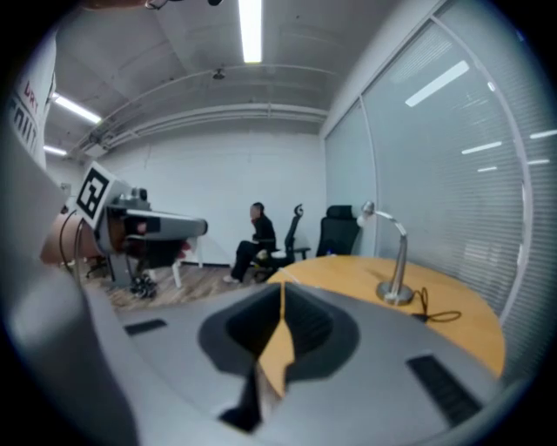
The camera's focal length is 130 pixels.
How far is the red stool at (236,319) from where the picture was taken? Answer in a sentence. I don't see the red stool anywhere in the frame.
In this image, is the surface at (211,185) over 1.2 m away from the camera? Answer yes or no. yes
Any lamp in view? Answer yes or no. yes
